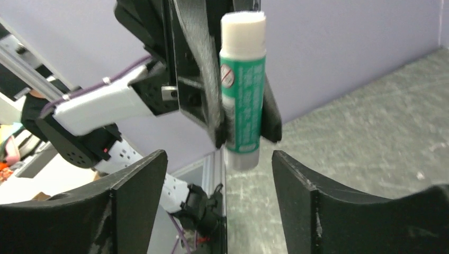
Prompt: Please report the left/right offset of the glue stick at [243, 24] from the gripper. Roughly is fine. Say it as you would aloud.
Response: right by one centimetre

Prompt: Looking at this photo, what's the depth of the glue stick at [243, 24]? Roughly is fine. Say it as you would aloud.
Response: nine centimetres

